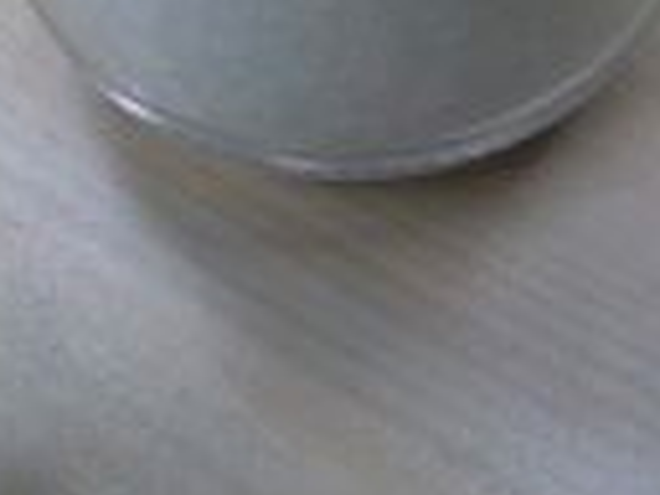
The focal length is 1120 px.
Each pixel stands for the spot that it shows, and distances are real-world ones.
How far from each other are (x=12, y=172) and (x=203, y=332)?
0.115 ft

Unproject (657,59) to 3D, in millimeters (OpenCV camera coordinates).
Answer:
(44, -25, 149)

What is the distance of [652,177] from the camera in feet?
0.461

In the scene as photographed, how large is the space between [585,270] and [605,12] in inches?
1.25

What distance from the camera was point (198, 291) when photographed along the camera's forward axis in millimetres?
138

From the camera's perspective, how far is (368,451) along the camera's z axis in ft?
0.418

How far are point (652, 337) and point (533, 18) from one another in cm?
4.1

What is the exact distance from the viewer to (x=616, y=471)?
124mm

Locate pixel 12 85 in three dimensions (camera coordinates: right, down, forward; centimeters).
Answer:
(-4.2, -2.2, 15.5)

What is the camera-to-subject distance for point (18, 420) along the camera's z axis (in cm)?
13.3

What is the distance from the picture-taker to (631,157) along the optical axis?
0.466 feet

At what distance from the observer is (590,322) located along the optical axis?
132mm

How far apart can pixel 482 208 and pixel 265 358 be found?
0.108 ft

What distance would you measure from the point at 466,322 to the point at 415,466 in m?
0.019

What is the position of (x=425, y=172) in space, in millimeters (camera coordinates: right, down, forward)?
(12, -9, 142)

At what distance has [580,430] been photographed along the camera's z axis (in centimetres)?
12.7

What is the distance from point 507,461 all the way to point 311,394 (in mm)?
24

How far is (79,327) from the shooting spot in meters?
0.138
